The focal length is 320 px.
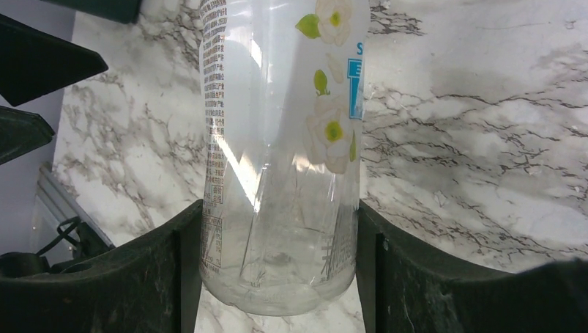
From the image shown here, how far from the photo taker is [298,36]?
0.092 metres

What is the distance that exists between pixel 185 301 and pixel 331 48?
0.094 m

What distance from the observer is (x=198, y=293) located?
0.121m

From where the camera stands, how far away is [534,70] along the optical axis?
0.617ft

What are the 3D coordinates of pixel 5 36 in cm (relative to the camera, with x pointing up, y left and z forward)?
(8.1, 17.9, 19.5)

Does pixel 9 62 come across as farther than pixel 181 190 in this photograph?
No

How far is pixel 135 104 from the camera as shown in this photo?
0.426m

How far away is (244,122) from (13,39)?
20.1cm

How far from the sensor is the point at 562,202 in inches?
7.22

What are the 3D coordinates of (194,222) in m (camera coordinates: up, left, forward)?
(-0.020, 0.036, 0.115)

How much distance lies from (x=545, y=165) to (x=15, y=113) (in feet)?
0.909

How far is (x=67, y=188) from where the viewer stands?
554 mm

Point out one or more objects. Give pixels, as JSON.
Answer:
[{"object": "clear plastic bottle", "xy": [281, 134]}]

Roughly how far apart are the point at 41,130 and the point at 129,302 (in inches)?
4.52

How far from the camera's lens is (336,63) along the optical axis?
9.7 cm

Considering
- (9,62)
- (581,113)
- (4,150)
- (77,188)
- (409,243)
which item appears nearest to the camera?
(409,243)

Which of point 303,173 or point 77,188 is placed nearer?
point 303,173

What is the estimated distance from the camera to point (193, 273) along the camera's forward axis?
0.115 metres
